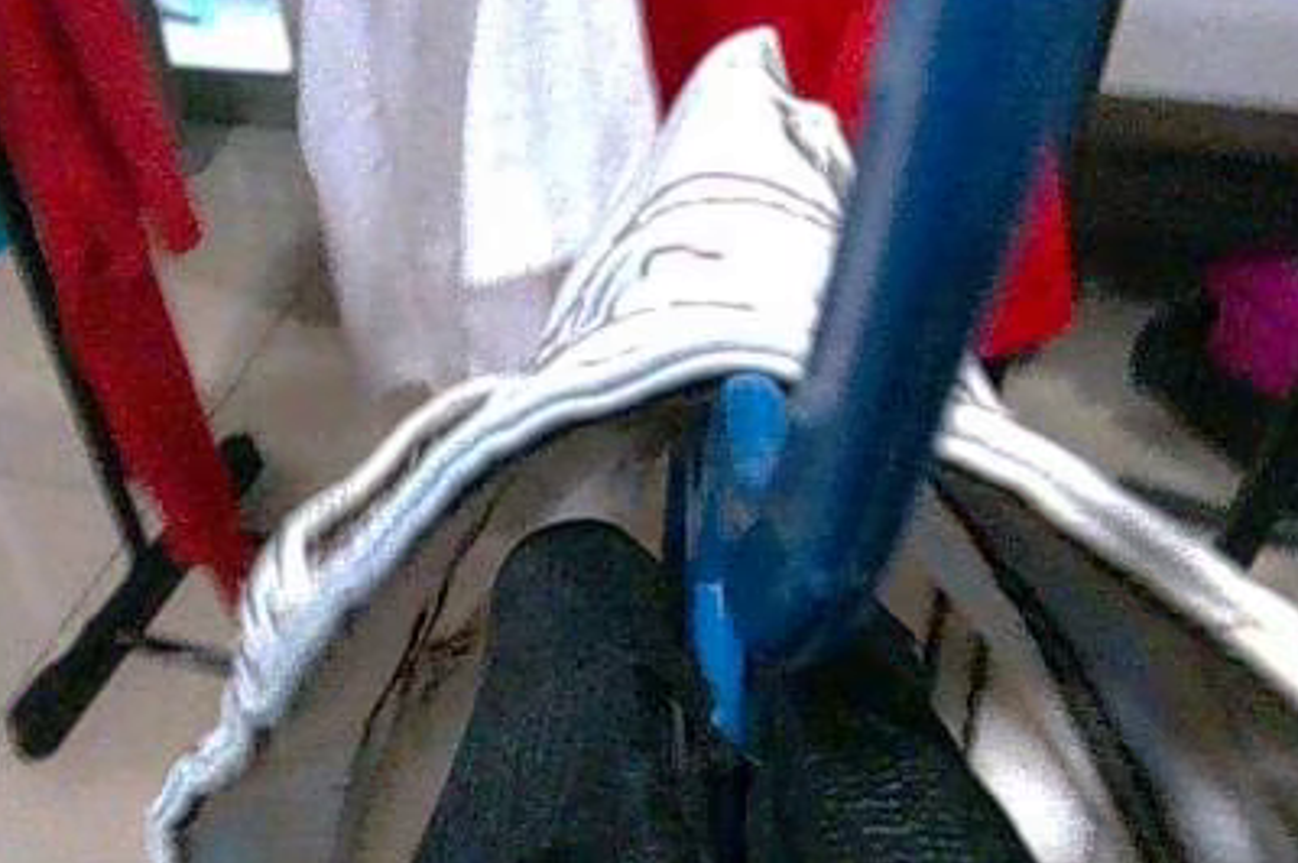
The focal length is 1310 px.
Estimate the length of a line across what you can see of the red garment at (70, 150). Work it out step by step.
Real span ≈ 8.1 cm
Edges: (18, 168), (166, 119)
Apparent span = √((166 − 18)² + (168 − 119)²) = 156 px
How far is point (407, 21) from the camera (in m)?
0.681
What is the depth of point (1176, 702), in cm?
8.9
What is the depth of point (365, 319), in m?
0.871
